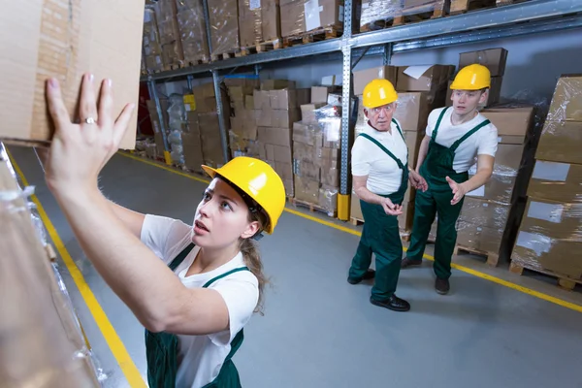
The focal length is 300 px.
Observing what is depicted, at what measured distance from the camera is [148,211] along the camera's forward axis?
213 inches

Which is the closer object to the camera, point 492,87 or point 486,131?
point 486,131

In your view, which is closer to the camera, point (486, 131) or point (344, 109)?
point (486, 131)

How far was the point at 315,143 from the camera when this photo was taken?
4.63 metres

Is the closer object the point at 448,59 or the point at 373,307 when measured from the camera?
the point at 373,307

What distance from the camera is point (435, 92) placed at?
366 cm

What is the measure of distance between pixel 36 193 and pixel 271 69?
229 inches

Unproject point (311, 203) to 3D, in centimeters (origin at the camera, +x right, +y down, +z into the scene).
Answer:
(35, 16, 509)

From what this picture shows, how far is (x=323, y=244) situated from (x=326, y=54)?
3490mm

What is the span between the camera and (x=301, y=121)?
4.88 m

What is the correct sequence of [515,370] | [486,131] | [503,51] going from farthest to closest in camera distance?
[503,51], [486,131], [515,370]

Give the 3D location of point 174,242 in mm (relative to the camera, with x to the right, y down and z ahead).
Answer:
(-515, 212, 1327)

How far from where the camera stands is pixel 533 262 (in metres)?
3.14

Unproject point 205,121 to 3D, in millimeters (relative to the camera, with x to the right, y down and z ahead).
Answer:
(-1938, -1632, 6801)

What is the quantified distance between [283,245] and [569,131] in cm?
320

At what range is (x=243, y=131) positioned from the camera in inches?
236

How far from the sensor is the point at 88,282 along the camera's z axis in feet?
11.3

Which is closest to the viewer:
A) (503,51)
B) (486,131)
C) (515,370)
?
(515,370)

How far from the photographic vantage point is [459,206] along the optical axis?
9.61 ft

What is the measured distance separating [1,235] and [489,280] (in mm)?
3868

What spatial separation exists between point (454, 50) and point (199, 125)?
5.27 meters

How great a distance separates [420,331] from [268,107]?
406 centimetres

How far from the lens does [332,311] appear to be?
112 inches
